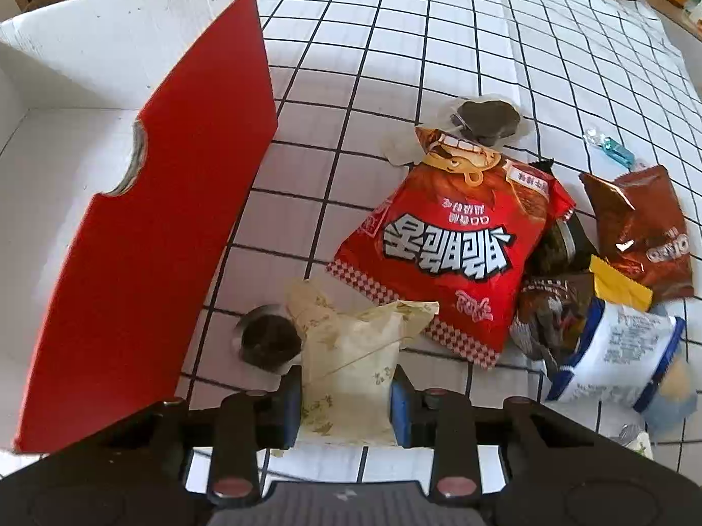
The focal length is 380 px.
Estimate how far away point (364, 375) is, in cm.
12.9
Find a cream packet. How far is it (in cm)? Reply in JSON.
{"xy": [347, 352], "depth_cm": 13.1}
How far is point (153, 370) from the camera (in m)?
0.156
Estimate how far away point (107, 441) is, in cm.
6.9
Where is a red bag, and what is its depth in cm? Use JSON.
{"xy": [452, 237], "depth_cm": 17.8}
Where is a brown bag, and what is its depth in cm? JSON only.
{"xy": [639, 216], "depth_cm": 18.2}
